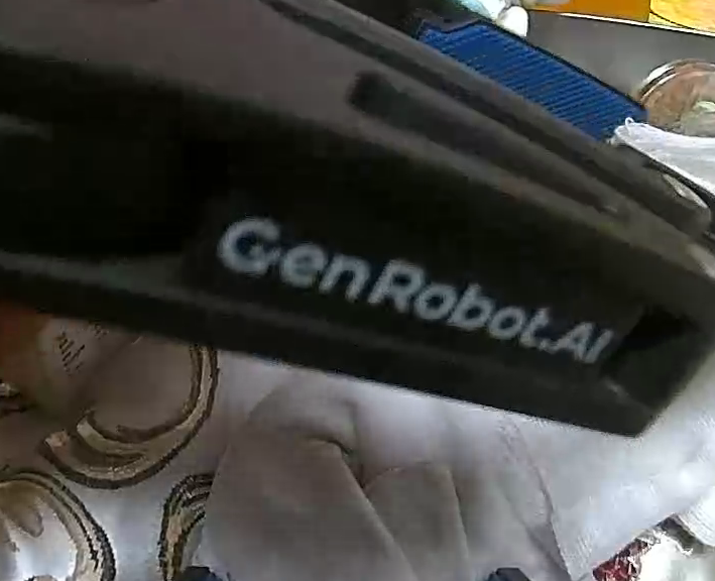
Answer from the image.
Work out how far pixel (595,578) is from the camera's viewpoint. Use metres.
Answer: 0.145 m
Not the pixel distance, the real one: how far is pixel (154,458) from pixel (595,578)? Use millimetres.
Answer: 104 mm
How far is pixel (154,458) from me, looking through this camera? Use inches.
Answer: 6.6 in
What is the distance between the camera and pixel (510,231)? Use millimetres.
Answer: 58 mm
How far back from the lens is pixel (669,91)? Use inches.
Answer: 8.6 in
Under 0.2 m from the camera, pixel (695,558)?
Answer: yes
